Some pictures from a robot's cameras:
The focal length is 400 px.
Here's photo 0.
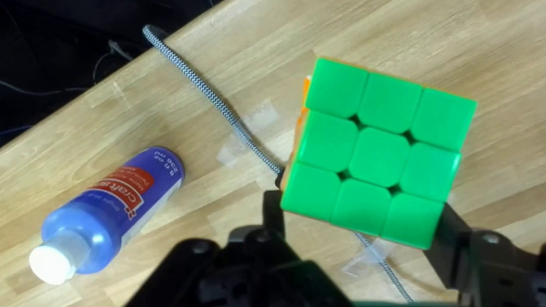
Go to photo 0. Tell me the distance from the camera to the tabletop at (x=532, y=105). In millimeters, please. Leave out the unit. 322
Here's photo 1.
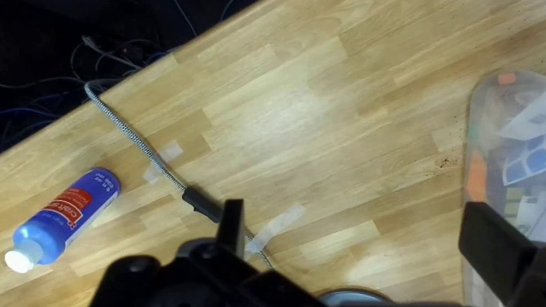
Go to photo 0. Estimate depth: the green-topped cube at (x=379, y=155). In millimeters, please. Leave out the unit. 142
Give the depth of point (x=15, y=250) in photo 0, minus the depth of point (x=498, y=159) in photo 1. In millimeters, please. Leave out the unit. 105
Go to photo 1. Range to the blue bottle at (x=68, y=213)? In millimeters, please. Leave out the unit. 446
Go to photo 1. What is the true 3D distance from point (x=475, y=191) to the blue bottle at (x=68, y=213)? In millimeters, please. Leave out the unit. 435
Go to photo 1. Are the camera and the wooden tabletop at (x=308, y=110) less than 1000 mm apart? Yes
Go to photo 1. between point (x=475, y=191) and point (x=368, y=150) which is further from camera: point (x=368, y=150)
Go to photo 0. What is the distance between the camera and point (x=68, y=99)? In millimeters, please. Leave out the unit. 1184
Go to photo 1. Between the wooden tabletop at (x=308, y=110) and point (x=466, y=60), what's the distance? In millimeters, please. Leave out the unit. 172
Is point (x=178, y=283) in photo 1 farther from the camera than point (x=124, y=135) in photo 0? No
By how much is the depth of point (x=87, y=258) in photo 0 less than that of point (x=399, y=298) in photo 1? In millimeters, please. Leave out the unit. 300
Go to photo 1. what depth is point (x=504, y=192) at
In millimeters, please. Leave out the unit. 328
